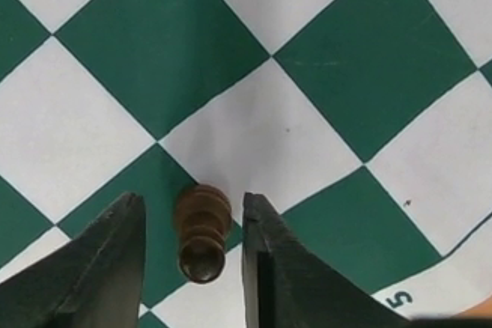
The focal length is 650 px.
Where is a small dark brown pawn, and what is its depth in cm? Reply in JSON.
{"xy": [202, 232], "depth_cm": 15.7}
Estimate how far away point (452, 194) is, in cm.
17.3
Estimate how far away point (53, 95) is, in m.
0.161
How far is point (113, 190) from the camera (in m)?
0.171
